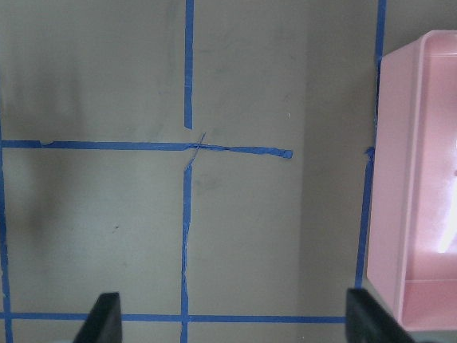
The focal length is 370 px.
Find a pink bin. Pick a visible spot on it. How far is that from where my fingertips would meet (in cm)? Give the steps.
Where the fingertips would meet: at (230, 298), depth ~ 16.0 cm
Pink bin: at (411, 270), depth ~ 50.0 cm
Forward = object depth - fingertip depth = 50.0 - 16.0 = 34.0 cm
Right of the fingertips ~ 27.1 cm
Down from the fingertips ~ 8.4 cm
Total distance = sqrt(forward**2 + right**2 + down**2) = sqrt(34.0**2 + 27.1**2 + 8.4**2) = 44.3 cm
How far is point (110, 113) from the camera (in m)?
0.467
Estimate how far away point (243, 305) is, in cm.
50.8
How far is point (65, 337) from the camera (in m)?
0.512
